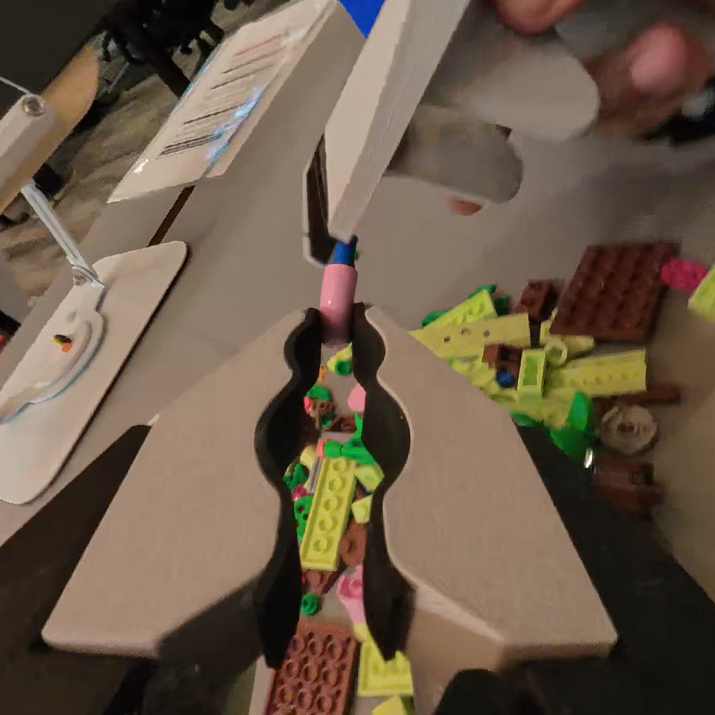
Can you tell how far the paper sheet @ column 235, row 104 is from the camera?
0.590 metres
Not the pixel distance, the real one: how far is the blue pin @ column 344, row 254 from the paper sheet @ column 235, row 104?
0.524 metres
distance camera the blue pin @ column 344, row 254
0.135 metres
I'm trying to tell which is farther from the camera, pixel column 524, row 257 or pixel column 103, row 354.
pixel column 103, row 354
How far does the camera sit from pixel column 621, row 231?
0.238 metres
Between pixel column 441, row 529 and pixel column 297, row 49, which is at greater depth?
pixel column 297, row 49
